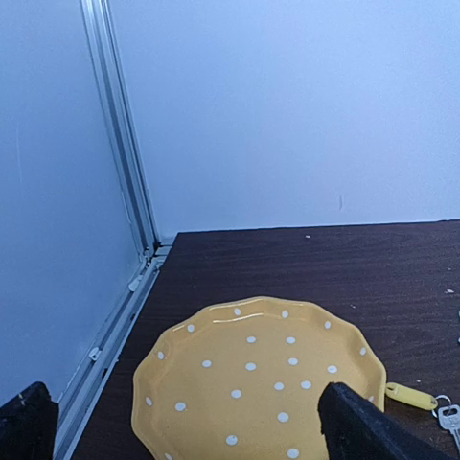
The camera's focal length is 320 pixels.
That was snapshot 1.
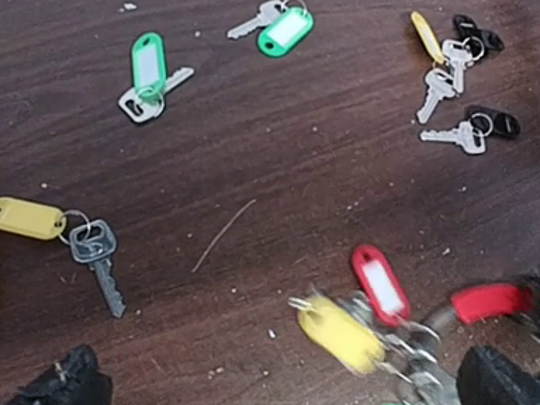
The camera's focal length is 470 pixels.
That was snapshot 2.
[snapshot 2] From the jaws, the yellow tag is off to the left as seen in the photo.
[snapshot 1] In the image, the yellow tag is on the right.
